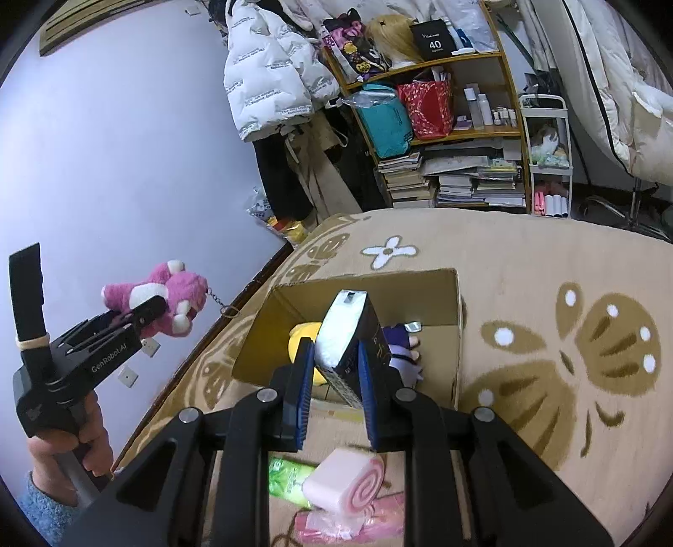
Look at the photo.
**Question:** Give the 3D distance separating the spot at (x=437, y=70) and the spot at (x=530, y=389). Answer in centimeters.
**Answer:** 104.2 centimeters.

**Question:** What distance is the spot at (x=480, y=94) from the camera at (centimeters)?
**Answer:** 71.9 centimeters.

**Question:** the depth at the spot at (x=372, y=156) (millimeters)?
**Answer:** 1128 millimeters.

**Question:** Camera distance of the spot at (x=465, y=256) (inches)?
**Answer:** 15.6 inches.

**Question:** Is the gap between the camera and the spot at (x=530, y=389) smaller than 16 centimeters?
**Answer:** No.

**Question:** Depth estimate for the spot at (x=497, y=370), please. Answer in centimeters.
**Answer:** 24.8 centimeters.

